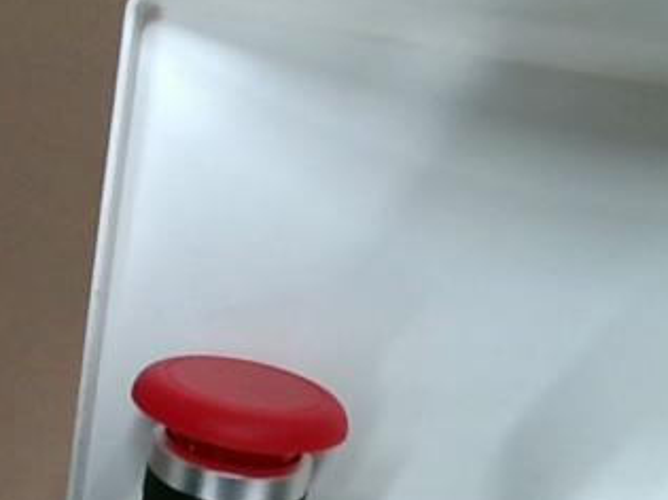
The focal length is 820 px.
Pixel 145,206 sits 15 centimetres from the camera.
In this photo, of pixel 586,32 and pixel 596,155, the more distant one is pixel 596,155.
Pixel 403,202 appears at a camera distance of 16 centimetres.
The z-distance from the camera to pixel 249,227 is 16 centimetres.
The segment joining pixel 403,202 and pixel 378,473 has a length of 5 centimetres.
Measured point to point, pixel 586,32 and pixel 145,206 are 8 centimetres apart.
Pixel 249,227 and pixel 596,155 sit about 7 centimetres from each other.
